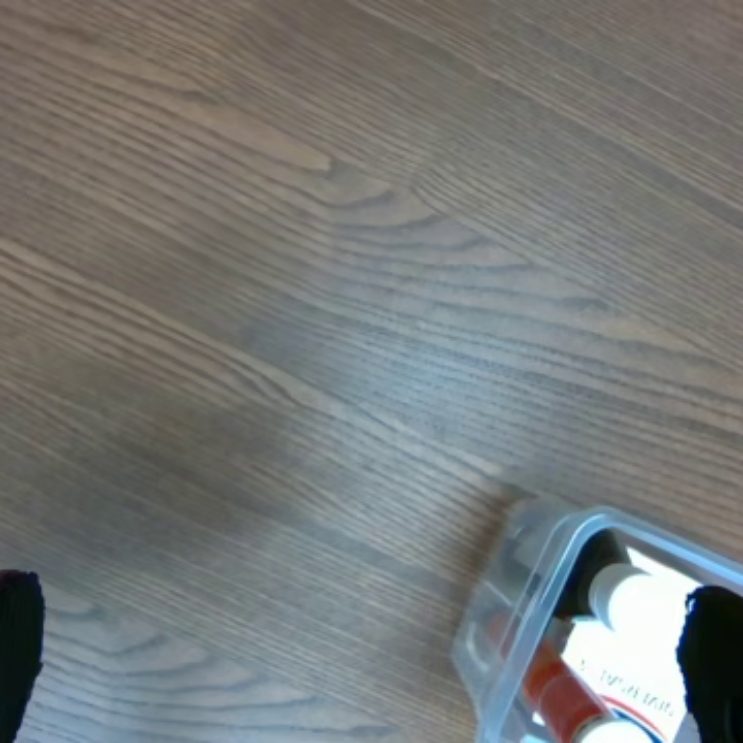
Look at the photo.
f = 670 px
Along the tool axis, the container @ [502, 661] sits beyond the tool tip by 147 millimetres.
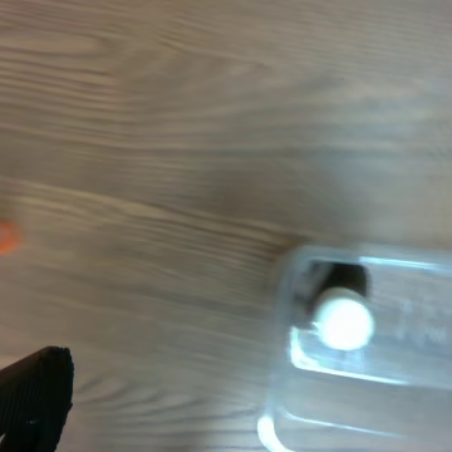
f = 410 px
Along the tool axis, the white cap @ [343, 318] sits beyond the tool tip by 102 millimetres.
